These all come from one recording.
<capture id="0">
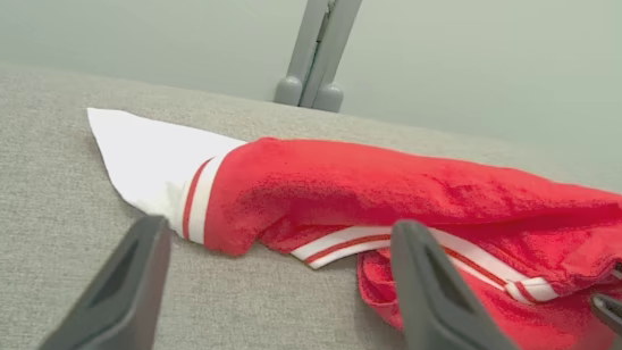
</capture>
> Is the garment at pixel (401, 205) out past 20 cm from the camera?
Yes
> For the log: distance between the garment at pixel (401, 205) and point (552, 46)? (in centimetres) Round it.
77 cm
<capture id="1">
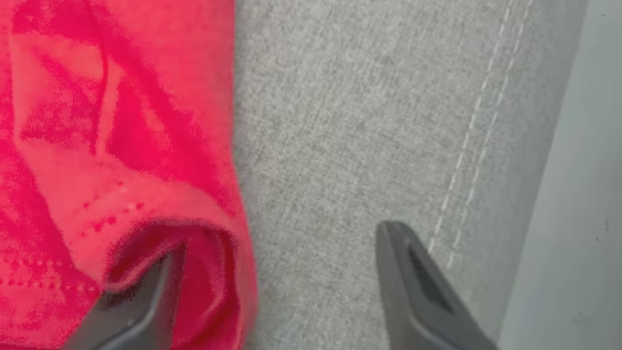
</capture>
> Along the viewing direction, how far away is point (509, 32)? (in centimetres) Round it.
18 cm
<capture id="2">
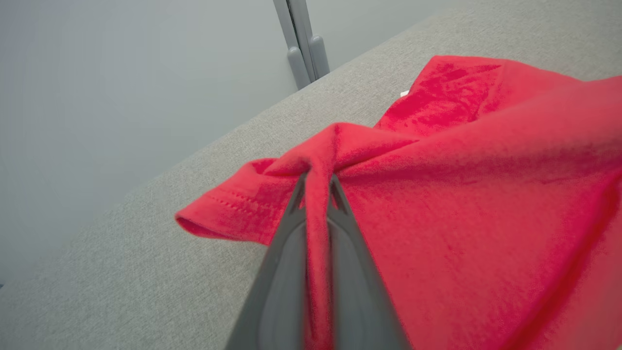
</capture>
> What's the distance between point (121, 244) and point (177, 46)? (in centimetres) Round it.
36 cm
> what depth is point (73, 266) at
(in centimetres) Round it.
23 cm
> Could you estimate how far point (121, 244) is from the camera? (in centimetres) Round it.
23 cm
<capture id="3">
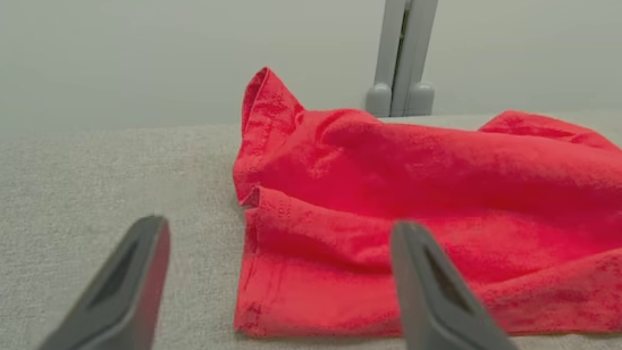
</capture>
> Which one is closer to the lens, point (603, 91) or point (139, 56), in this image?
Point (139, 56)
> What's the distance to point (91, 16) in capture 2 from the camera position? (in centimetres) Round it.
35 cm
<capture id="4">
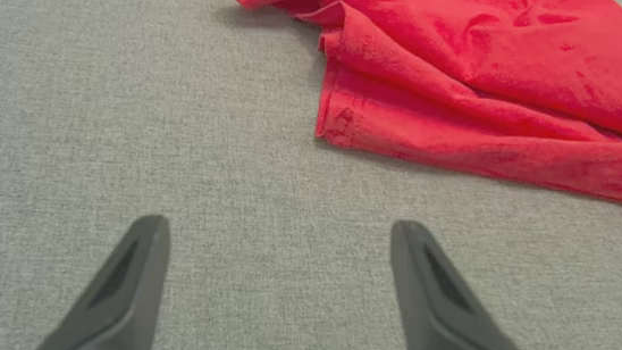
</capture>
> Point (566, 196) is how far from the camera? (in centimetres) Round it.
28 cm
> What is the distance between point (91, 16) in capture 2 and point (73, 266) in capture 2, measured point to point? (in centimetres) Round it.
38 cm
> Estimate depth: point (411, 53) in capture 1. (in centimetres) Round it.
17 cm
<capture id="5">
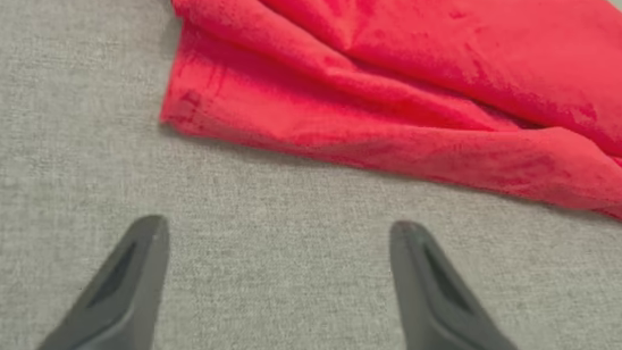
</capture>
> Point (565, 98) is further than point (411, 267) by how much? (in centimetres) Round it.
19 cm
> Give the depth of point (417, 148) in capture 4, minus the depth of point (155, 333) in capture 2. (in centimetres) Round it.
9 cm
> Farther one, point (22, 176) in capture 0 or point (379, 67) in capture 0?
Point (379, 67) in capture 0
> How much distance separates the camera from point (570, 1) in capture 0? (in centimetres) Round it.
90 cm
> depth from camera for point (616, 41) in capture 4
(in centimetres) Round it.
32 cm
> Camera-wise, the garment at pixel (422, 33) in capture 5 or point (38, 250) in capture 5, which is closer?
Point (38, 250) in capture 5
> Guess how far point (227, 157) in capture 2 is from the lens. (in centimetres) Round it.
26 cm
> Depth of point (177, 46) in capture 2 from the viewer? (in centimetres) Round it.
42 cm
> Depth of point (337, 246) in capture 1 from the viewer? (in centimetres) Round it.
14 cm
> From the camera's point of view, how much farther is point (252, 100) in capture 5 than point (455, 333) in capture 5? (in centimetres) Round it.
16 cm
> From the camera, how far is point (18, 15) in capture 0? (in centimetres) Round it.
73 cm
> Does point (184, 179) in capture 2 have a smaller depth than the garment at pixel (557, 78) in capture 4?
Yes
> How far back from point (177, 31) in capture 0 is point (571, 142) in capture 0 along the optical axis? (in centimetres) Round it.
27 cm
